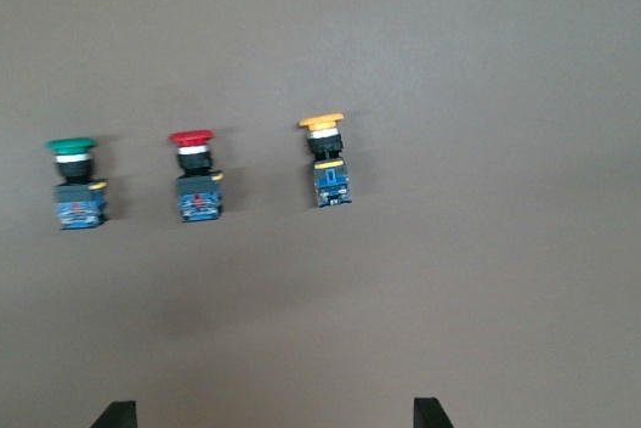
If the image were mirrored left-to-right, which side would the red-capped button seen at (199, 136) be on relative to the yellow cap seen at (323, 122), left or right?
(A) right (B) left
A
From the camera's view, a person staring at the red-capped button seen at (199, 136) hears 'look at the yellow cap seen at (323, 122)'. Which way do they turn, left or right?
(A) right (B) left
A
